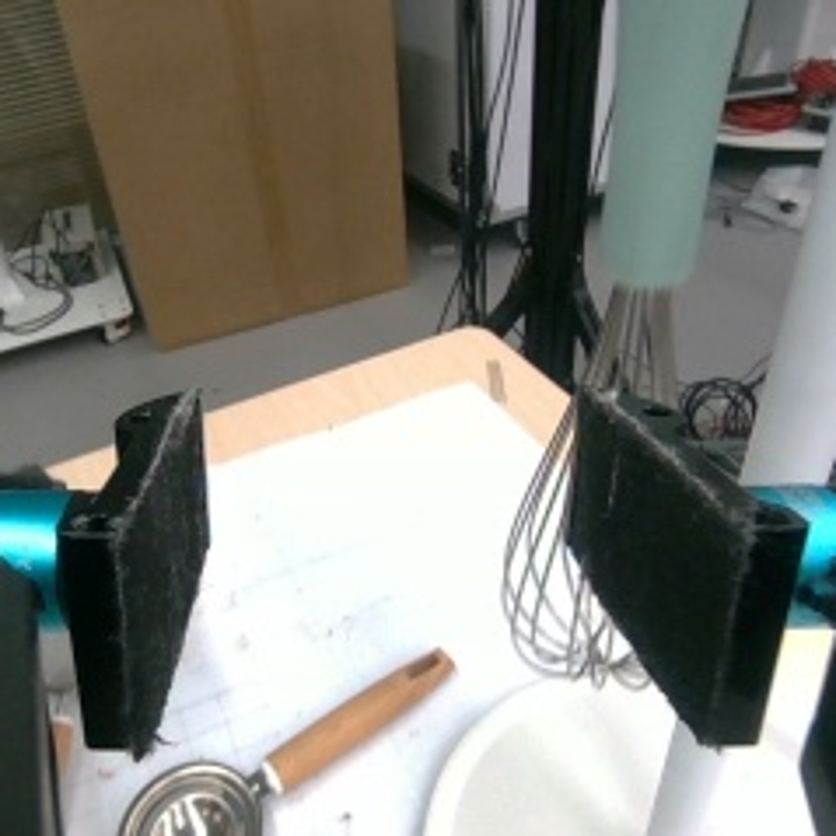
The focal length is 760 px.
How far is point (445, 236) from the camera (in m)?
2.364
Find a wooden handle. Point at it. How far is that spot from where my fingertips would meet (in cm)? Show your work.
Where the fingertips would meet: at (372, 462), depth ≈ 11.2 cm
Wooden handle: at (355, 722), depth ≈ 40.5 cm
Forward = object depth - fingertip depth = 40.5 - 11.2 = 29.3 cm
Right of the fingertips ≈ 1.4 cm
Down from the fingertips ≈ 15.6 cm
Straight-line distance = √(forward² + right² + down²) = √(29.3² + 1.4² + 15.6²) = 33.2 cm
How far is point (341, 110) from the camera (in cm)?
184.0
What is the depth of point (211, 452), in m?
0.655
